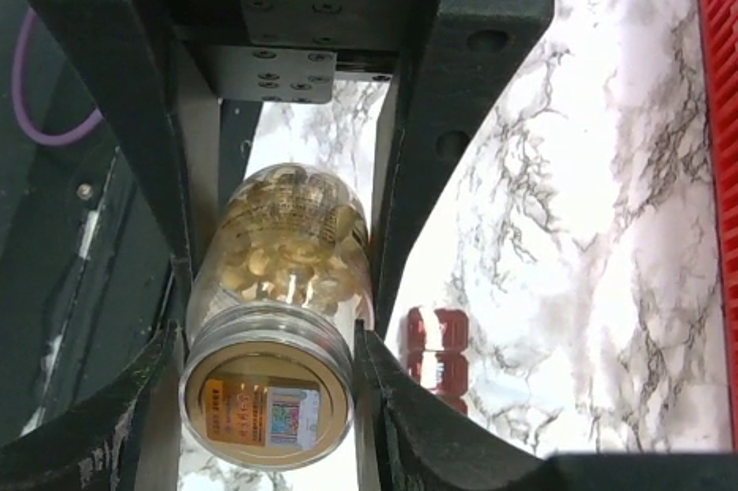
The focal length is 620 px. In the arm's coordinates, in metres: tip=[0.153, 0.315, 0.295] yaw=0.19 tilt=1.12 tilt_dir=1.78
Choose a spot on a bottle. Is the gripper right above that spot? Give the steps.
Bottle: pixel (280, 297)
Going straight down, the gripper lands at: (271, 347)
Offset right in the image ≈ 0.002 m
Offset up in the image ≈ 0.011 m
Image right, in the arm's axes = (cos(yaw), sin(yaw)) = (cos(0.19), sin(0.19)) = (0.982, 0.189)
Image up, in the arm's axes = (-sin(yaw), cos(yaw)) = (-0.189, 0.982)
Move = offset right * image right + offset up * image up = 0.002 * (0.982, 0.189) + 0.011 * (-0.189, 0.982) = (0.000, 0.011) m
New position = tip + move = (0.153, 0.315) + (0.000, 0.011) = (0.153, 0.326) m
Length of the move = sqrt(0.000^2 + 0.011^2) = 0.011 m
Lined up (within 0.02 m)? 0.011 < 0.02, so yes
